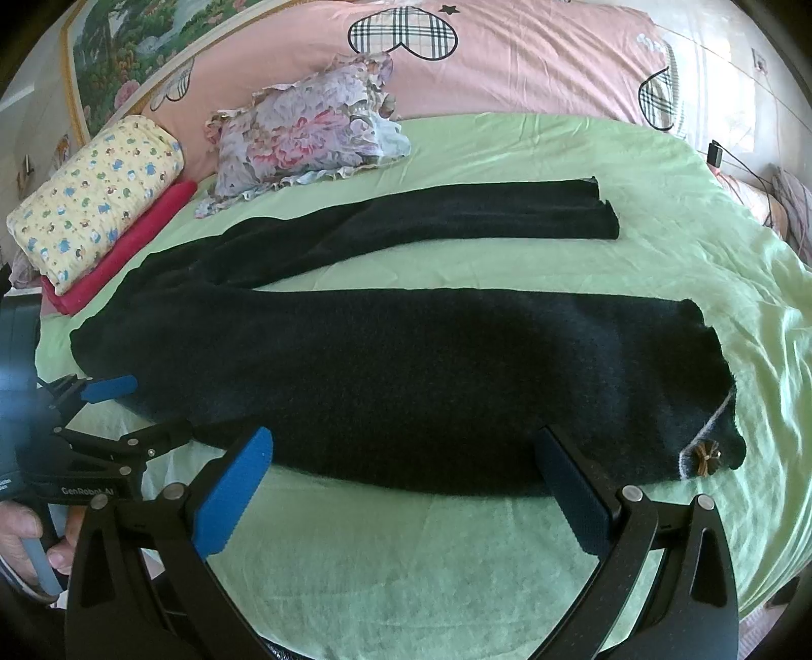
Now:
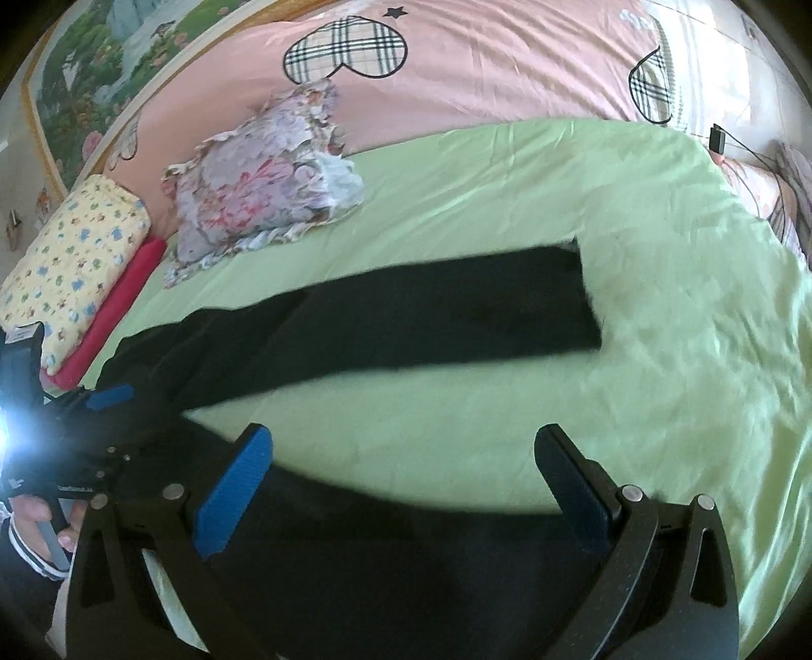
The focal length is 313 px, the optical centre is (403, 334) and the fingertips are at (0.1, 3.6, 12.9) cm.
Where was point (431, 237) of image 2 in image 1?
[474, 177]
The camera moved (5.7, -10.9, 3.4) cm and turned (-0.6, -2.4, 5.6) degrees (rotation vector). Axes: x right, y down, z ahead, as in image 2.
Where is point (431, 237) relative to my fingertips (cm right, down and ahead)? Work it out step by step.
Match in image 1: (474, 177)
Lens distortion: too large to triangulate
Depth ~ 30.5 cm
Right of the camera ~ 2.8 cm
Down from the camera ~ -9.8 cm
Offset = (right, down, depth) - fingertips = (2.8, -9.8, 30.5) - (0.1, 3.6, 12.9) = (2.7, -13.4, 17.6) cm
If I closed now, would that point be between the fingertips? no
